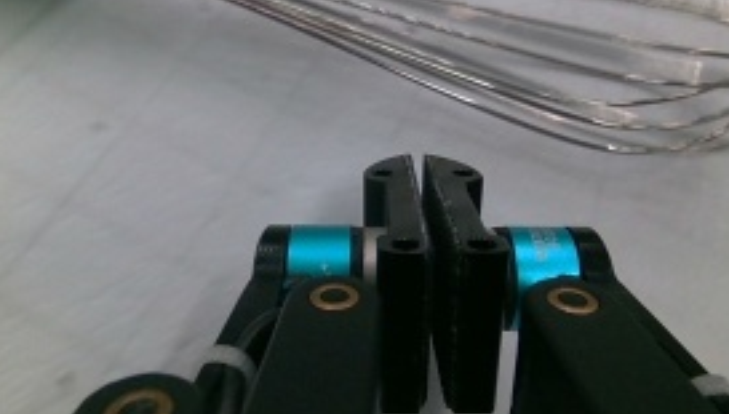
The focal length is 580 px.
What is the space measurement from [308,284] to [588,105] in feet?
0.340

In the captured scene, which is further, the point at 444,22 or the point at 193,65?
the point at 444,22

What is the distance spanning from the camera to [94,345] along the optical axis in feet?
0.318

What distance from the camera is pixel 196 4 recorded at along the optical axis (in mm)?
131

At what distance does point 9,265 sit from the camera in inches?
3.90

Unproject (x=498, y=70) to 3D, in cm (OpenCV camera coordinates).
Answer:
(3.3, -3.4, 14.3)

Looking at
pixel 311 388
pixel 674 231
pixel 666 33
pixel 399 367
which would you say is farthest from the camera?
pixel 666 33

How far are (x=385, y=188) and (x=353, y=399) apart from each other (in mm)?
41

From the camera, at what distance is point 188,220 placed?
10.9 centimetres

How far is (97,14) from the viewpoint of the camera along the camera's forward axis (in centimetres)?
12.4

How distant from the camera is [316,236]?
0.080m

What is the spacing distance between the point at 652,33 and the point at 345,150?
0.102 m

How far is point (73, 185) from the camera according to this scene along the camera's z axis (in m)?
0.107

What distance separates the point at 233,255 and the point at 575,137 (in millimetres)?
85

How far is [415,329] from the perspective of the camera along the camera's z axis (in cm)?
7.5

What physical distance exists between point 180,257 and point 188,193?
0.013 m

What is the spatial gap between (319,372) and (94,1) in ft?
0.352

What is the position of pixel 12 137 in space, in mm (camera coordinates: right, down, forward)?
(-67, -13, 108)

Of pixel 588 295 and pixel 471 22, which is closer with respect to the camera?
pixel 588 295

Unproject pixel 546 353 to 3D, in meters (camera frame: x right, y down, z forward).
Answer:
(0.020, 0.016, 0.063)

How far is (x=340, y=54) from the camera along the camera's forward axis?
134 mm

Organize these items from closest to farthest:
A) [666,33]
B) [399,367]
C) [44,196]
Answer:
[399,367], [44,196], [666,33]

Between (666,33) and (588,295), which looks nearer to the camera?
(588,295)
